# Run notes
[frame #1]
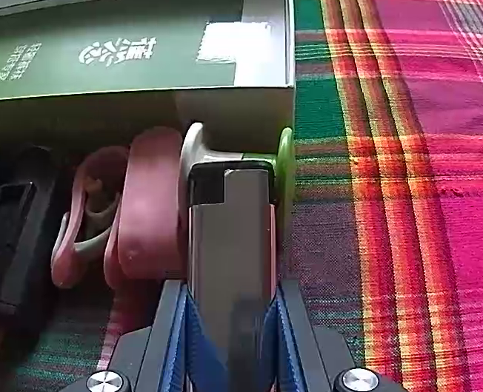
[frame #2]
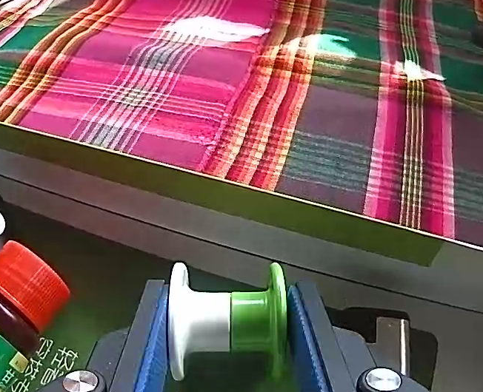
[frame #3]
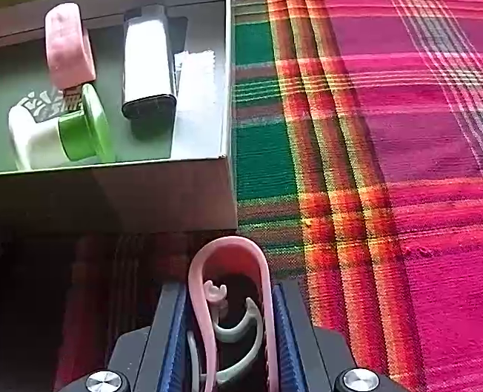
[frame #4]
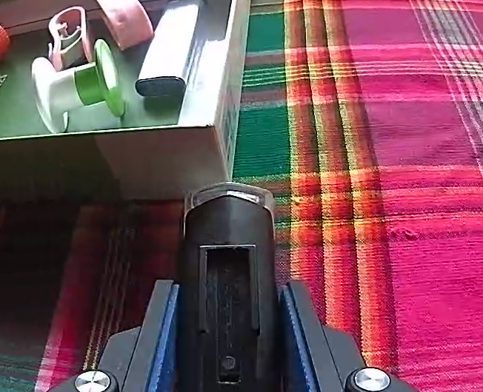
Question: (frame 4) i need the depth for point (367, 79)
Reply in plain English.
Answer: Relative to the camera, point (367, 79) sits at a depth of 184 mm.

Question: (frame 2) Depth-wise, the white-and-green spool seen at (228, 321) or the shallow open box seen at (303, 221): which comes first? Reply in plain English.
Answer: Between the white-and-green spool seen at (228, 321) and the shallow open box seen at (303, 221), the one closer to the camera is the white-and-green spool.

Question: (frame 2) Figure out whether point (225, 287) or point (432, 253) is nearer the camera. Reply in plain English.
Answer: Out of point (432, 253) and point (225, 287), closest to the camera is point (432, 253).

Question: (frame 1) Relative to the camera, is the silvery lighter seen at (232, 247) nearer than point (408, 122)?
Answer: Yep

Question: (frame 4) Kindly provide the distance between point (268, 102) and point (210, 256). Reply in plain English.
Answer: Straight-line distance, point (268, 102) to point (210, 256): 88 mm.

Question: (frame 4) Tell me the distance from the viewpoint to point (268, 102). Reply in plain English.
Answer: Point (268, 102) has a depth from the camera of 184 mm.

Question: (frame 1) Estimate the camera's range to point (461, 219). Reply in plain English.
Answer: Along the camera's viewing axis, point (461, 219) is 142 mm out.

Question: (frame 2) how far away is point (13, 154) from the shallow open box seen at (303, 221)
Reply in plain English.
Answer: The 3D distance between the shallow open box seen at (303, 221) and point (13, 154) comes to 114 mm.

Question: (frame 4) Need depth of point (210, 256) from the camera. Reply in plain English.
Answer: The distance between the camera and point (210, 256) comes out to 117 mm.

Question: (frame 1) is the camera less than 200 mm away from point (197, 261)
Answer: Yep

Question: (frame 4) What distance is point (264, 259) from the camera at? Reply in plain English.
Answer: Measured from the camera, point (264, 259) is 117 mm away.

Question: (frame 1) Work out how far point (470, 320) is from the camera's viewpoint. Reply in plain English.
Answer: Point (470, 320) has a depth from the camera of 122 mm.

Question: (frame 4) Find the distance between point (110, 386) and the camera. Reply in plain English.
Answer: The distance from the camera to point (110, 386) is 77 mm.

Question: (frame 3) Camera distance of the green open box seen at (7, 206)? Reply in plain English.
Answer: The range from the camera to the green open box seen at (7, 206) is 134 mm.

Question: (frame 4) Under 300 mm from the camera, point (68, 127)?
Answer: Yep

